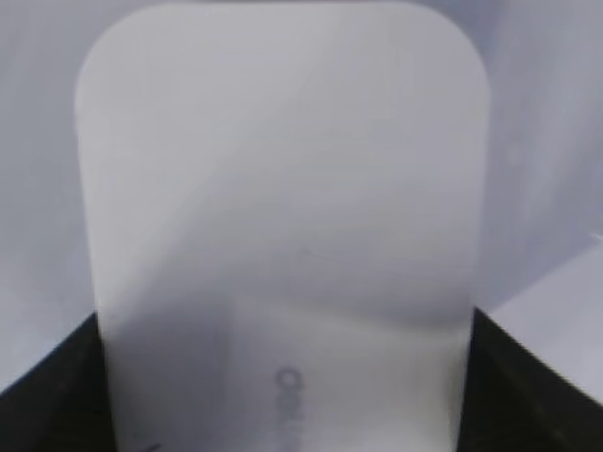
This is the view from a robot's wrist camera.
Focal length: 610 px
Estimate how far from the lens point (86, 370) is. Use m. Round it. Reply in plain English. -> The range from the camera to point (86, 370) is 0.09 metres.
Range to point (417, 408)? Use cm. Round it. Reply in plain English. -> Point (417, 408) sits 10 centimetres from the camera.
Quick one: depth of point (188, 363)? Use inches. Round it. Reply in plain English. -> The depth of point (188, 363) is 4 inches.
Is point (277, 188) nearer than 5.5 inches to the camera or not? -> Yes
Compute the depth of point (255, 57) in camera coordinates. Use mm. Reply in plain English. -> Looking through the camera, point (255, 57) is about 86 millimetres away.
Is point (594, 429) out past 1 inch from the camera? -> Yes
